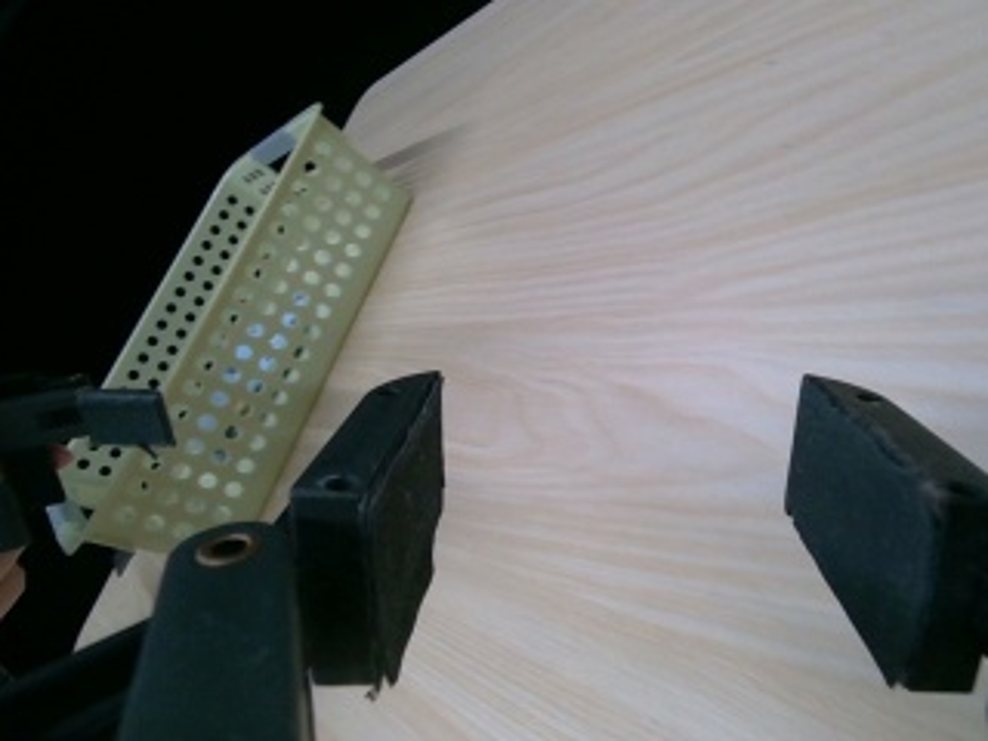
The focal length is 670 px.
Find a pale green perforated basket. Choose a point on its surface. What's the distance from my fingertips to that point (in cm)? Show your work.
Where the fingertips would meet: pixel (604, 409), depth ≈ 11.2 cm
Pale green perforated basket: pixel (236, 338), depth ≈ 38.9 cm
Forward = object depth - fingertip depth = 38.9 - 11.2 = 27.7 cm
Right of the fingertips ≈ -19.2 cm
Down from the fingertips ≈ -2.5 cm
Total distance = √(forward² + right² + down²) = √(27.7² + (-19.2)² + (-2.5)²) = 33.8 cm
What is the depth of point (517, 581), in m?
0.23
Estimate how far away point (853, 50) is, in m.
0.23
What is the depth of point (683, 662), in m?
0.17
